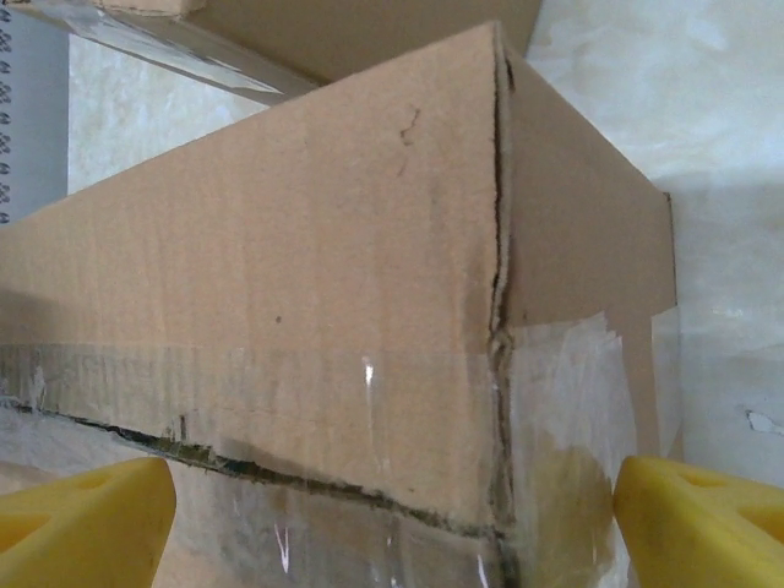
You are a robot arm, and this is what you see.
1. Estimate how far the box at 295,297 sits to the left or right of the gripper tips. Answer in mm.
Looks like 18 mm left.
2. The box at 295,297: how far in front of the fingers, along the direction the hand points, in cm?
Approximately 1.2 cm.
